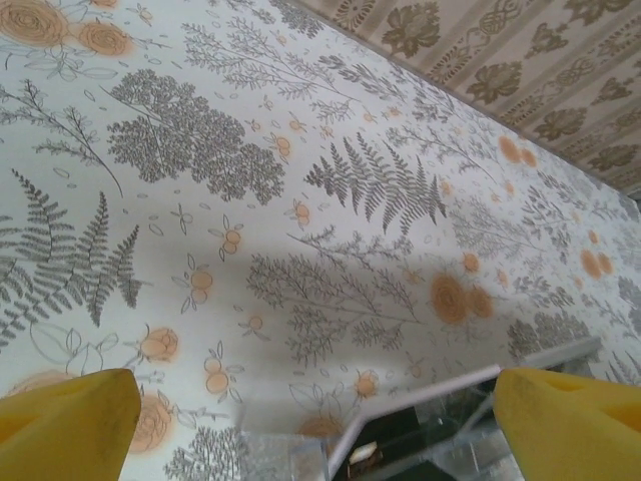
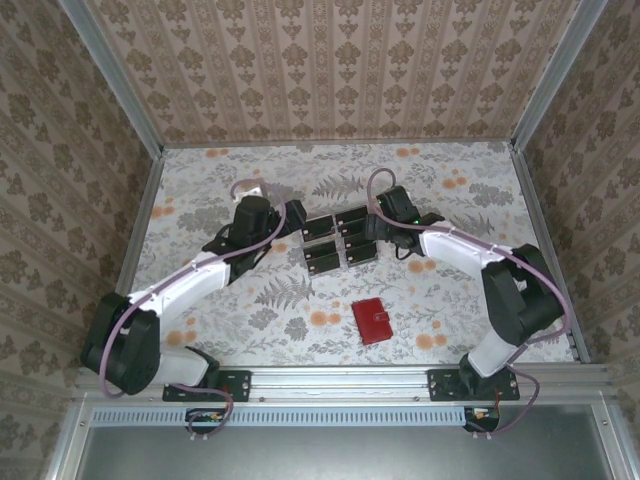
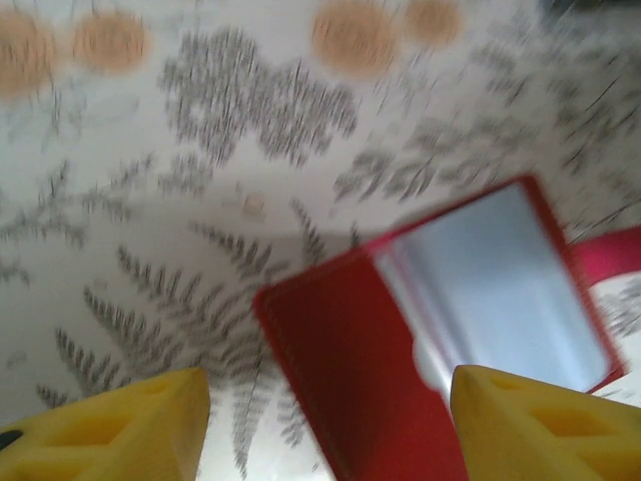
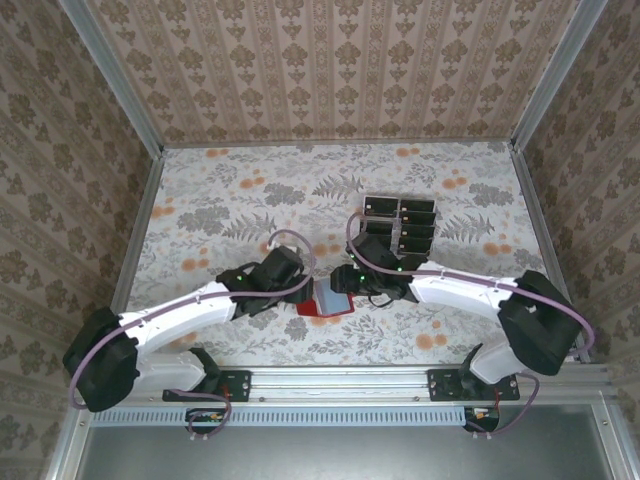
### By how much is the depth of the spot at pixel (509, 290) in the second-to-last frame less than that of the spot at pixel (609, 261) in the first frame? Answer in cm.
35.2 cm

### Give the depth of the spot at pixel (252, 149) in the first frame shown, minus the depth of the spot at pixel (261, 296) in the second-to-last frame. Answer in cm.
13.7 cm

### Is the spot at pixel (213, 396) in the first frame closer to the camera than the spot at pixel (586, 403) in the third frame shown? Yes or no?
No

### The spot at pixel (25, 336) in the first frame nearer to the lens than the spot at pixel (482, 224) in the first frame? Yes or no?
Yes

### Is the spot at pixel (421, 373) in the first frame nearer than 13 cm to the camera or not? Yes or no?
No

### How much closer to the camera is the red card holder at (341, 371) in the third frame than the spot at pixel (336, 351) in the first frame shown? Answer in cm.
11.0 cm

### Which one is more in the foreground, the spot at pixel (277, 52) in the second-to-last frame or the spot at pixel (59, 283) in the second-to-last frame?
The spot at pixel (59, 283) in the second-to-last frame

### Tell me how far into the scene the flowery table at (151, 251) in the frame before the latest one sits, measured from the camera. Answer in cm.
Roughly 15.6 cm

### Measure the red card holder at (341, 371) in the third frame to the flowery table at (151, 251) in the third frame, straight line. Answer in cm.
Roughly 9.1 cm

